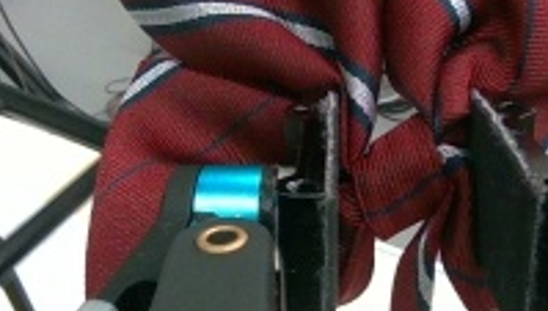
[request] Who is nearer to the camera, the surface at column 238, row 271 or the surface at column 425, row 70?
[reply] the surface at column 238, row 271
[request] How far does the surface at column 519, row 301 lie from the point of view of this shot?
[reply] approximately 81 millimeters
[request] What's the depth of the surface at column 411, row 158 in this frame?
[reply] approximately 106 millimeters
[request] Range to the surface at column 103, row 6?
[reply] approximately 1978 millimeters
